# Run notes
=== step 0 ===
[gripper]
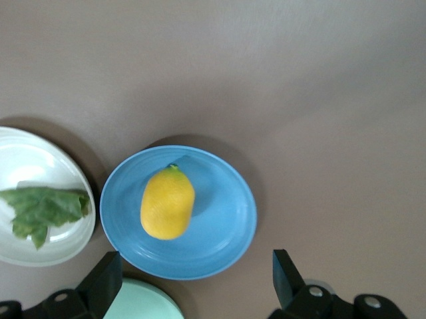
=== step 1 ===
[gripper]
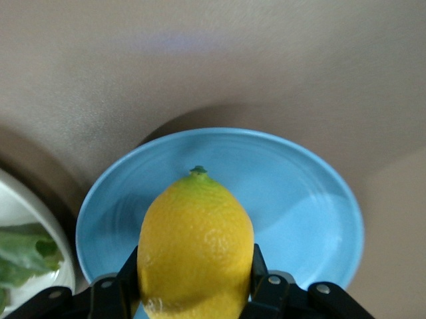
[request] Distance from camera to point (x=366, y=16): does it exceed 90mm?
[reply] yes
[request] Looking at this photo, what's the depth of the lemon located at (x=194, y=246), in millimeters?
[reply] around 122mm
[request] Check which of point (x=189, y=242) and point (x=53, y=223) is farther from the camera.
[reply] point (x=53, y=223)
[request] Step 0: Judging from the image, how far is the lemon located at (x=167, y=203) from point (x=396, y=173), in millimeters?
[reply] around 290mm
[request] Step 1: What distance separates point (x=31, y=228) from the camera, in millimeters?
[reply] around 202mm
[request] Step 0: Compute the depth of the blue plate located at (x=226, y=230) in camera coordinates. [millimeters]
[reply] around 355mm
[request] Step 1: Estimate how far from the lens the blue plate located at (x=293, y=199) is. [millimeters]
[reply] around 185mm
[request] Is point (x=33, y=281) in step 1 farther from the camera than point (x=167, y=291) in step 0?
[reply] no
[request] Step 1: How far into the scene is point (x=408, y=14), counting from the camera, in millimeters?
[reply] around 143mm
